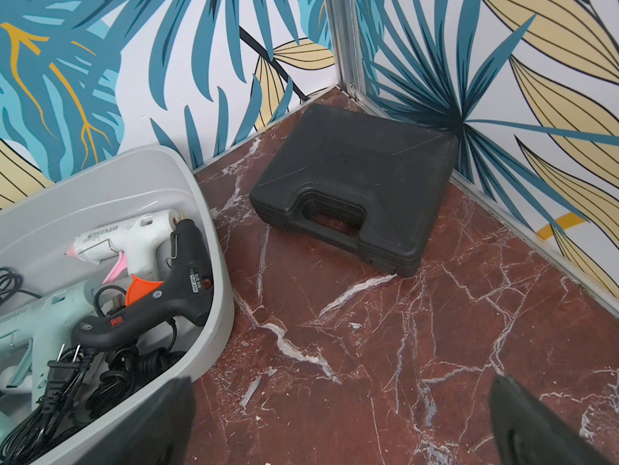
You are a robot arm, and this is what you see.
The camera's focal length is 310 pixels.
Is a leftward sweep from the image centre the one that risks meeting the black glue gun?
a: yes
b: no
a
If the camera were level and pointing due north, would the black glue gun be toward the west or east?
a: east
b: west
b
